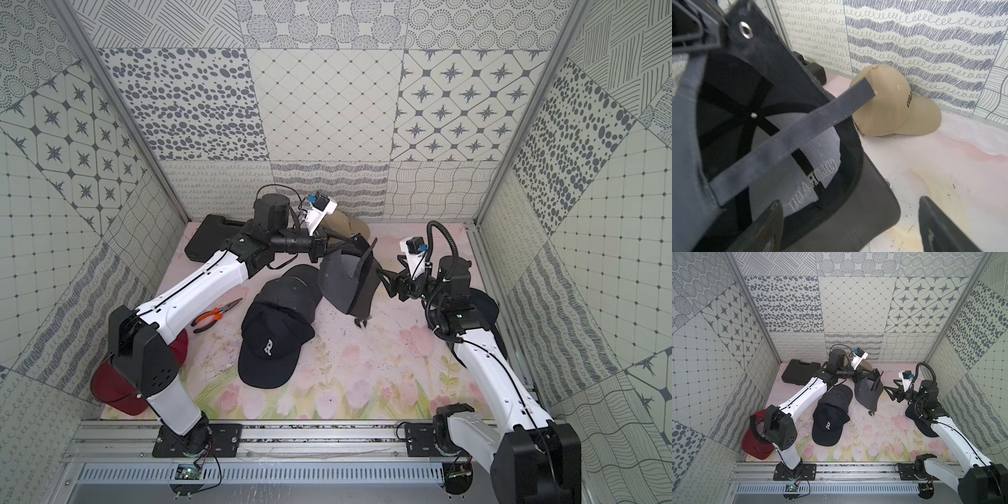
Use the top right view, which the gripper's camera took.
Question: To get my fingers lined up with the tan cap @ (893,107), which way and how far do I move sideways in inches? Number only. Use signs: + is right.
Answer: 4.0

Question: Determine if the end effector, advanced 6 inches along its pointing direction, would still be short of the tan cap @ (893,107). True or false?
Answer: true

